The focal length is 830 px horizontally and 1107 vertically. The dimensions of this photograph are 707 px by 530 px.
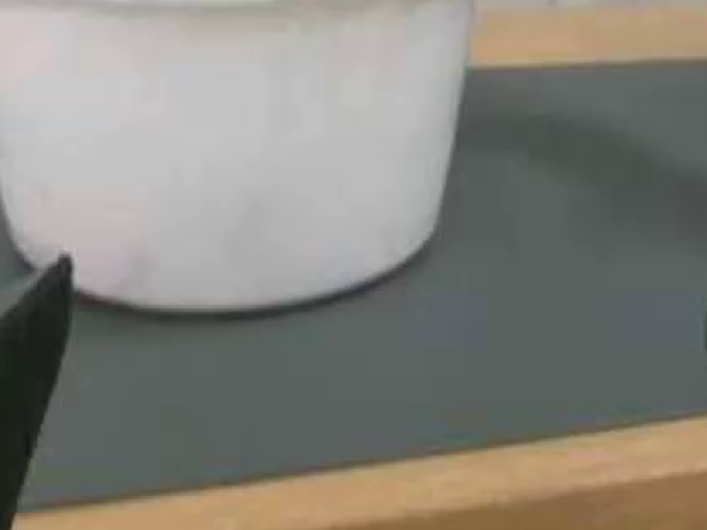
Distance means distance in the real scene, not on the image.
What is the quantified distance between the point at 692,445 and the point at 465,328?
0.281 feet

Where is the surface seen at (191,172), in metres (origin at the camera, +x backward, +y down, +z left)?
(-0.285, -0.024, 0.056)

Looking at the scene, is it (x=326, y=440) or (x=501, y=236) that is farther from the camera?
(x=501, y=236)

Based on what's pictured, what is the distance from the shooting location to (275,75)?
0.910 ft

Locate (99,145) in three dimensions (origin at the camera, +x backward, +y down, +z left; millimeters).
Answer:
(-281, -31, 87)

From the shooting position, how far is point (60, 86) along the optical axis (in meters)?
0.276

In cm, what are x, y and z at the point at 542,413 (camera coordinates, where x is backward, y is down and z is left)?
(-27.7, 3.7, -6.4)

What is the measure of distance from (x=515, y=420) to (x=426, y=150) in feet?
0.323

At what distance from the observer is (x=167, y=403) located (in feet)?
0.880

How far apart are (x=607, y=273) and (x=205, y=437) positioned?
19.1 centimetres

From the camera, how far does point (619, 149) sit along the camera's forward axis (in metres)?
0.495

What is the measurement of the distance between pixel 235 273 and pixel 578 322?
0.440 ft

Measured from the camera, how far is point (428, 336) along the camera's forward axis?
311 mm

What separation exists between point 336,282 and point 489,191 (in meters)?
0.133

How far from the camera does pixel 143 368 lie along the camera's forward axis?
28.4 cm

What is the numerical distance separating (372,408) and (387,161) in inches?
3.15

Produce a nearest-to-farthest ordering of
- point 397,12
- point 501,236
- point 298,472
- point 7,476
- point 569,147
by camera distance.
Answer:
point 7,476 → point 298,472 → point 397,12 → point 501,236 → point 569,147

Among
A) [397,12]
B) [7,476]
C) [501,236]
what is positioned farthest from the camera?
[501,236]

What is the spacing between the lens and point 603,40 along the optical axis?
748 millimetres

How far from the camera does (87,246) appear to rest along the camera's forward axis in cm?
30.3

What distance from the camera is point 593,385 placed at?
29.1 cm

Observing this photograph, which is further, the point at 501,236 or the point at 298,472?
the point at 501,236

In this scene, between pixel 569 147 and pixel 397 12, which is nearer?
pixel 397 12
